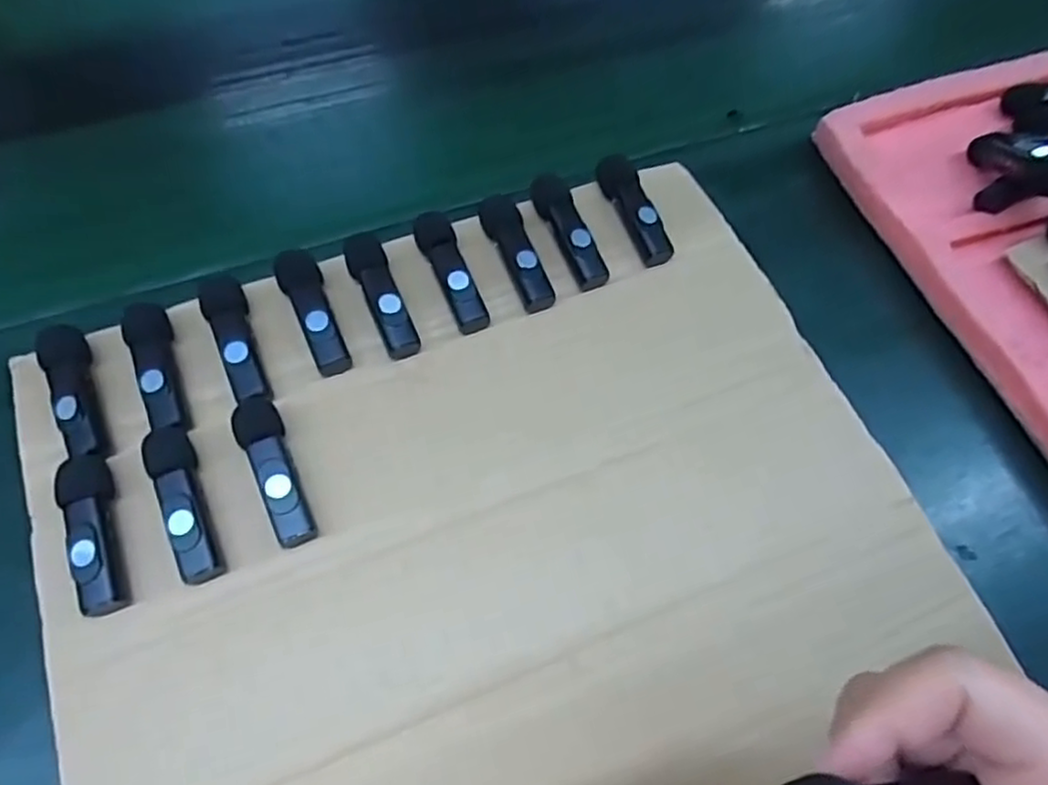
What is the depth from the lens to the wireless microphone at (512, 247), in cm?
34.8
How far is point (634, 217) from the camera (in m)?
0.353
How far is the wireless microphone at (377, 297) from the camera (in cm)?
33.2
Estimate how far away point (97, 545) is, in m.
0.271
